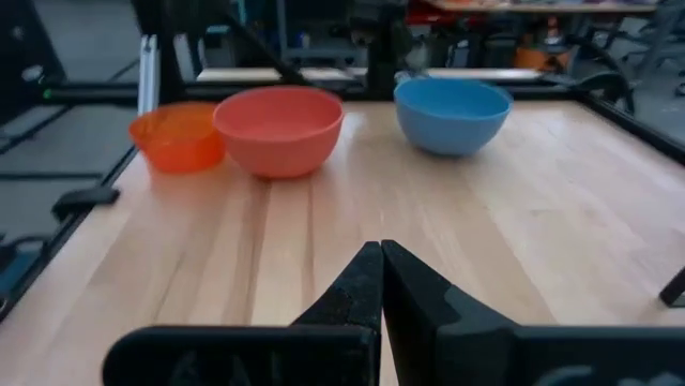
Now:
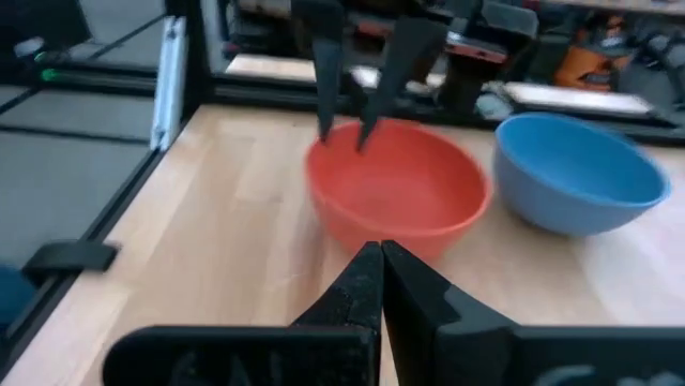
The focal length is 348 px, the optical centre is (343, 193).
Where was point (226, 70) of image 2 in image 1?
[195, 79]
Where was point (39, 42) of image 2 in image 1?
[39, 69]
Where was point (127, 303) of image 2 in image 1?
[129, 219]
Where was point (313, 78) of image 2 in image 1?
[265, 78]
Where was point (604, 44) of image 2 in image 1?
[546, 43]
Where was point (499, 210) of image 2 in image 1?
[405, 149]
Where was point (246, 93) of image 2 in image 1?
[211, 92]
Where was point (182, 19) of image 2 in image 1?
[154, 37]
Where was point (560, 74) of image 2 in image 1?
hidden
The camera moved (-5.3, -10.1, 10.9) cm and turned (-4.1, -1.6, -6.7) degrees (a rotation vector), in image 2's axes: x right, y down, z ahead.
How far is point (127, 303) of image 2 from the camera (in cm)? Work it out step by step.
Same point in image 1: (129, 219)
Lens distortion: small
Corrected for the turn = (129, 219) rotated by (4.1, 1.6, 6.7) degrees = (142, 170)
Shift in y = 170 - 303 = -133 px
Pixels from centre = 170 - 193 = -23 px
Depth = (focal length * move down - pixels from centre * move ahead) / shift = (348 * (-10.1) - (-23) * 10.9) / (-133) = (-3514.8 - (-250.7)) / (-133) = -3264.1 / (-133) = 24.5 cm
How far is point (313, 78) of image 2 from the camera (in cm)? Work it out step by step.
Same point in image 1: (265, 78)
Lens distortion: small
Corrected for the turn = (265, 78) rotated by (4.1, 1.6, 6.7) degrees = (289, 42)
Shift in y = 42 - 78 = -36 px
Pixels from centre = 42 - 193 = -151 px
Depth = (focal length * move down - pixels from centre * move ahead) / shift = (348 * (-10.1) - (-151) * 10.9) / (-36) = (-3514.8 - (-1645.9)) / (-36) = -1868.9 / (-36) = 51.9 cm
